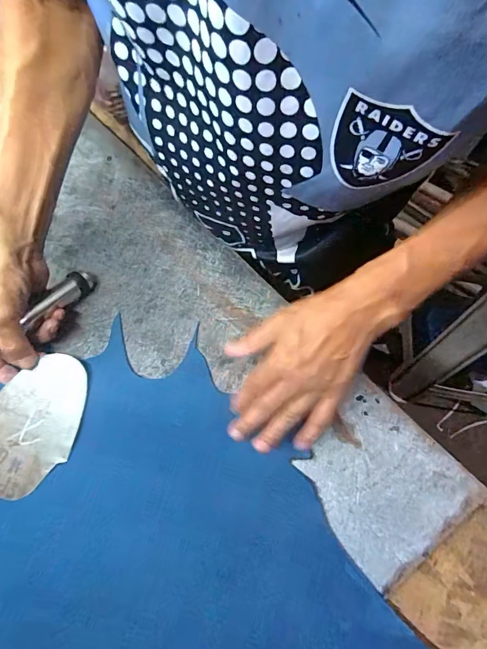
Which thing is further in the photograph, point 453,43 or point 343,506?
point 343,506

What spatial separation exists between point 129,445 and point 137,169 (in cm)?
34.2

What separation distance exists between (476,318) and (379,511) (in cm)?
73.0

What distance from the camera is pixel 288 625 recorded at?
12.29 inches

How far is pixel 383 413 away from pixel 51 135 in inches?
16.09

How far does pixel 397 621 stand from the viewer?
0.304 meters

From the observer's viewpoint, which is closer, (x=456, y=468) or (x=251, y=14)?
(x=251, y=14)

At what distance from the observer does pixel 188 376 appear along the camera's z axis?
1.312 feet

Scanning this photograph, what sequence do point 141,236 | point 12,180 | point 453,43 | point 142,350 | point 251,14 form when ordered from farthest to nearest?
point 141,236
point 142,350
point 12,180
point 251,14
point 453,43

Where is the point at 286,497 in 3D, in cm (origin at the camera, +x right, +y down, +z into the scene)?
(3.9, 15.7, 35.2)

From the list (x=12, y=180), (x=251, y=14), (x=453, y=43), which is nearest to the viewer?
(x=453, y=43)

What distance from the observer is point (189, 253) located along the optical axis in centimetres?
45.3

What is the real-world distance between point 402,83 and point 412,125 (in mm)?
26

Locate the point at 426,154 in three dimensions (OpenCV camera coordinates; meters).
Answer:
(0.110, -0.103, 0.231)

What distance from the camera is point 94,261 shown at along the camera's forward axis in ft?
1.493

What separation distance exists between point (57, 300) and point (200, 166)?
0.690 ft

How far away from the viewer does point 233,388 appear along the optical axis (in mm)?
392

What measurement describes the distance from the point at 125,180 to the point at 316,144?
1.063 feet

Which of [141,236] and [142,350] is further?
[141,236]

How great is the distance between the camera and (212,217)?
0.395m

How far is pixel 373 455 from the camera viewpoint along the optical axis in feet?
1.184

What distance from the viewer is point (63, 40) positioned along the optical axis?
1.095 ft

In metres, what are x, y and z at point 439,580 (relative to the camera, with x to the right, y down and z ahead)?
(0.163, 0.213, 0.325)
